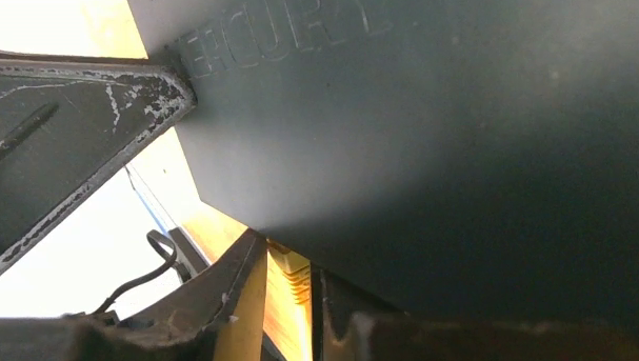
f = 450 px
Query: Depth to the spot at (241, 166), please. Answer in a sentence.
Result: It's about 120 millimetres away.
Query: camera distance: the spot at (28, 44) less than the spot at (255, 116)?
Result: no
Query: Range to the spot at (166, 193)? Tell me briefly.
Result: Roughly 392 millimetres.
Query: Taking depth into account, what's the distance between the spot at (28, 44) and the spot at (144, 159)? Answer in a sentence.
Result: That's roughly 174 millimetres.
